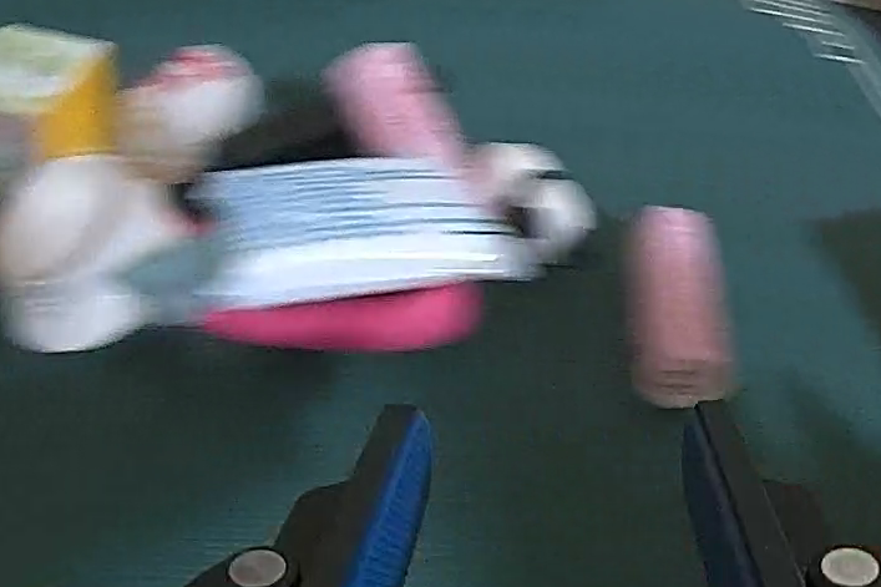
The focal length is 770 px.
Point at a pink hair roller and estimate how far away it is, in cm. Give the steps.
Position in the image: (678, 317)
Edge pixels: (628, 310), (724, 303)
Span in the image = sqrt((724 - 628)^2 + (310 - 303)^2) = 96 px
Physical span: about 3.2 cm
Distance = focal length * physical span / span in the image = 770 * 3.2 / 96 = 25.7 cm
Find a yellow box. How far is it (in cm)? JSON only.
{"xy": [20, 97], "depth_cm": 20.7}
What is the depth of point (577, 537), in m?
0.20
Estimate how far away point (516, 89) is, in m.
0.35
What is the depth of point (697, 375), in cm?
22.7
